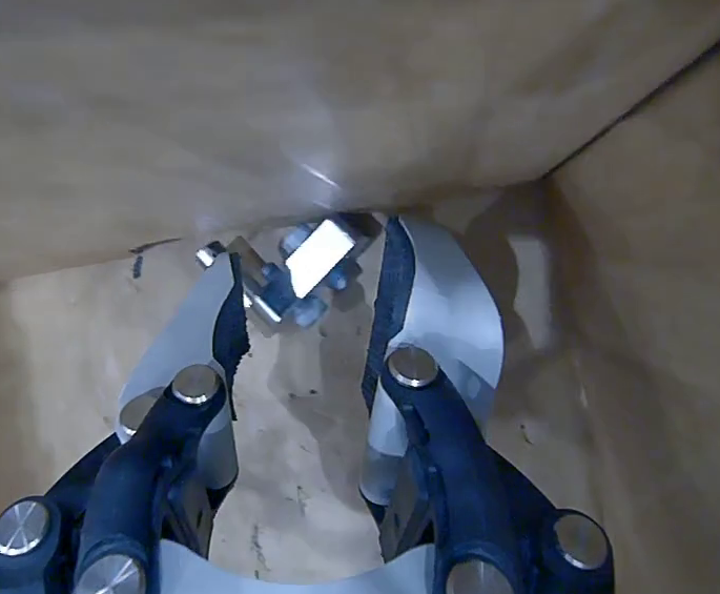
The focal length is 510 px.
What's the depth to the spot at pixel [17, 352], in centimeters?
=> 19.1 cm
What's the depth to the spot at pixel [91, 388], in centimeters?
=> 18.4 cm
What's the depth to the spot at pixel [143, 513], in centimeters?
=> 6.8 cm
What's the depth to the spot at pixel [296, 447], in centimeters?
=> 17.1 cm
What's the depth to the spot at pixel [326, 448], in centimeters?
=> 16.9 cm
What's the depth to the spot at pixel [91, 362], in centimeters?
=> 18.4 cm
